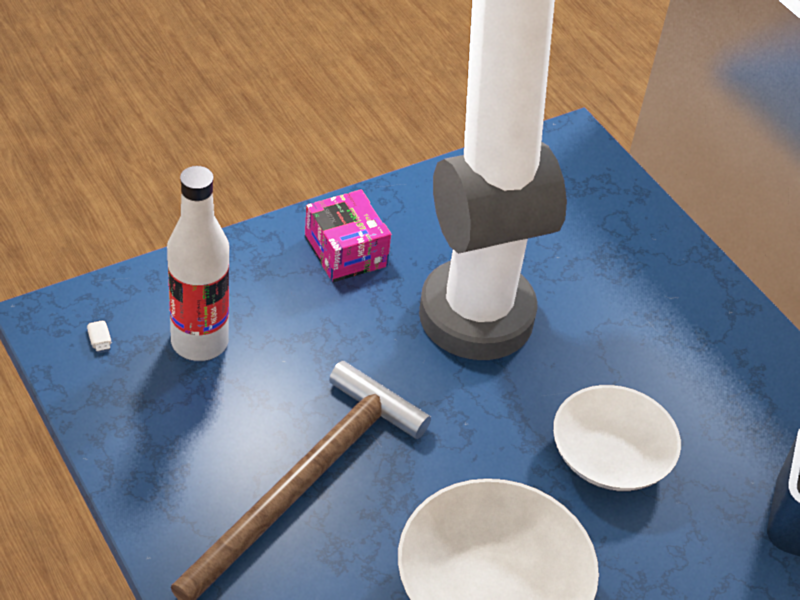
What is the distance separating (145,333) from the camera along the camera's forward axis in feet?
5.09

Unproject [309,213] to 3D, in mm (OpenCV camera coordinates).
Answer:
(-99, -95, 1628)

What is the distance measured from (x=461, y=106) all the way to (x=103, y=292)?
71.78 inches

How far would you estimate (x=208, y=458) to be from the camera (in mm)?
1451

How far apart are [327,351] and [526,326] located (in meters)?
0.21

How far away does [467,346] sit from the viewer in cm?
154.9

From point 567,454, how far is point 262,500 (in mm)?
309

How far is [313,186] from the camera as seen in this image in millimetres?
3084

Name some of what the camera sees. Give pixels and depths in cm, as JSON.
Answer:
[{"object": "plug", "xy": [99, 336], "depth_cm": 153.1}, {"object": "bowl", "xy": [616, 437], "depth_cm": 150.8}]

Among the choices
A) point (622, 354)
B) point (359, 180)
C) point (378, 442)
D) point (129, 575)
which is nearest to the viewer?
point (129, 575)

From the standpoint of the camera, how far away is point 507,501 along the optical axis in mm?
1411

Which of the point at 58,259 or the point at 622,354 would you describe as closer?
the point at 622,354

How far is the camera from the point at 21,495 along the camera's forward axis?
2509mm

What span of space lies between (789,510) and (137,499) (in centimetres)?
61.8

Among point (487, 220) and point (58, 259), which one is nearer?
point (487, 220)

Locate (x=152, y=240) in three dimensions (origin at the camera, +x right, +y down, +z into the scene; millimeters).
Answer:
(-491, -118, 2939)

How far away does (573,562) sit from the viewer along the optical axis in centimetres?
137.6

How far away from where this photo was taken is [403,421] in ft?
4.85
